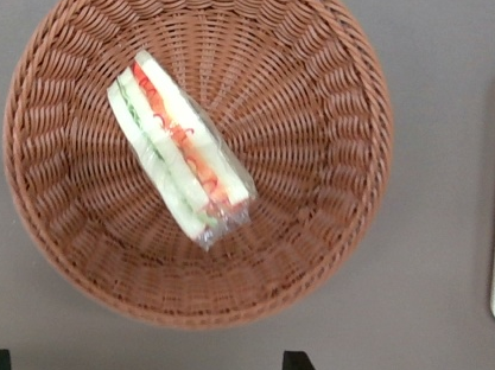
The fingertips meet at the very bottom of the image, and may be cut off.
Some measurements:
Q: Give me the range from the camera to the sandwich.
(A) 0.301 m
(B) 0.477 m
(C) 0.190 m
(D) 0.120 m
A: A
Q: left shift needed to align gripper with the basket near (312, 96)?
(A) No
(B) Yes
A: A
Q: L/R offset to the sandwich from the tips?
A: Right 0.009 m
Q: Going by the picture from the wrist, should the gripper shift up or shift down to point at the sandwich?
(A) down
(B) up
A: B
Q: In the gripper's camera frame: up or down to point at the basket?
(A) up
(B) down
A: A
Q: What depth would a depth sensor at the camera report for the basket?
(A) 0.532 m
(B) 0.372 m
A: B
